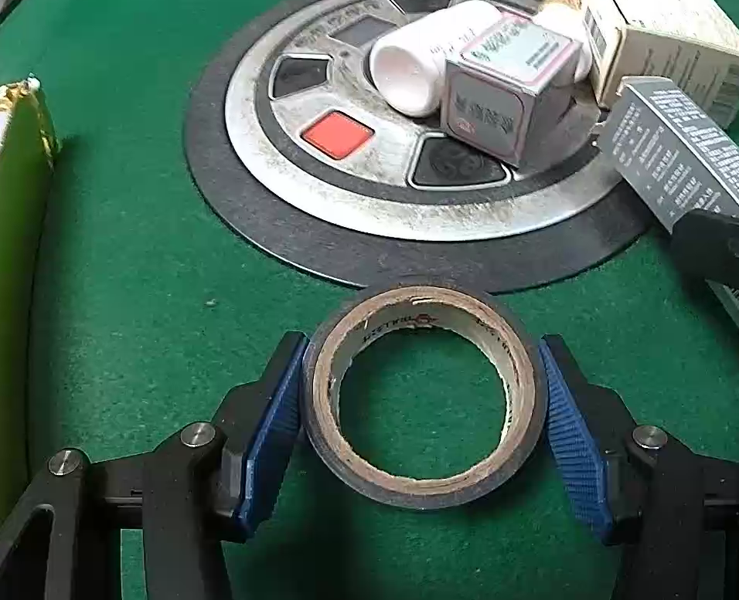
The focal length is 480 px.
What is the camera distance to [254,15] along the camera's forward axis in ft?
0.78

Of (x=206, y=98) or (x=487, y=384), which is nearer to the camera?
(x=487, y=384)

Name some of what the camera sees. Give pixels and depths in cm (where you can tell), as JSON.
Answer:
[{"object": "white bottle", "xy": [420, 60], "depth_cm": 14.8}, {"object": "small pink-and-grey box", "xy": [505, 91], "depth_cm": 13.5}, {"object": "round metal panel", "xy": [304, 184], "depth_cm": 16.5}, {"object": "gold-rimmed tray", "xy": [2, 269]}, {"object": "large white box", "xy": [667, 29], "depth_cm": 13.4}]

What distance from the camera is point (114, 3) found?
282 mm

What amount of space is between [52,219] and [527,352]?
0.631ft

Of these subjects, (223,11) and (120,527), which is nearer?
(120,527)

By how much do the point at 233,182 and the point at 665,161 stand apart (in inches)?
5.86

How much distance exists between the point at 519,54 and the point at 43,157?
20.6cm

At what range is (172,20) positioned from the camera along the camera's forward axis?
9.73 inches

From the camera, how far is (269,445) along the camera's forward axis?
0.286ft

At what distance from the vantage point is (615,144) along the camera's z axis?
0.438 feet

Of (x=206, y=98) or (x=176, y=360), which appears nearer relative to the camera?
(x=176, y=360)

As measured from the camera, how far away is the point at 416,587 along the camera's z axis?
103 mm

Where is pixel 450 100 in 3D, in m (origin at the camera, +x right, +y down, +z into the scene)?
(0.027, -0.069, 0.152)

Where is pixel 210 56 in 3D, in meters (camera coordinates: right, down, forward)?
(-0.088, -0.125, 0.218)

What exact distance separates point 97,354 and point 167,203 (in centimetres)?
6.4

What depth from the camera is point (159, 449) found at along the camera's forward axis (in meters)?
0.08

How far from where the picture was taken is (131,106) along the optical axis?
0.20m
